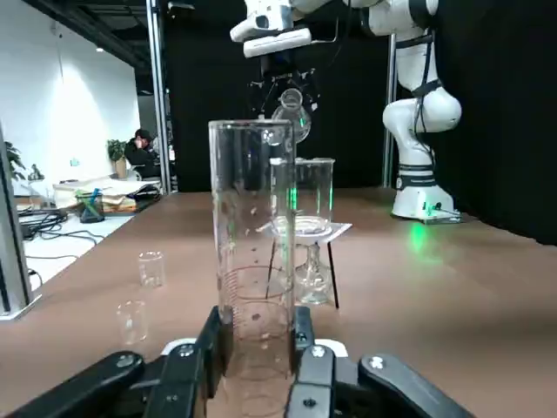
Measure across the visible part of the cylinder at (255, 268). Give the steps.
Real size ≈ 2.9 cm
Endpoints: (218, 270), (293, 266)
Size in pixels = √((293 − 218)² + (270 − 266)²) = 75 px
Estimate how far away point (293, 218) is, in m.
0.13
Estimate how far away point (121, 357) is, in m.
0.10
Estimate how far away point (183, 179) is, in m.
1.72
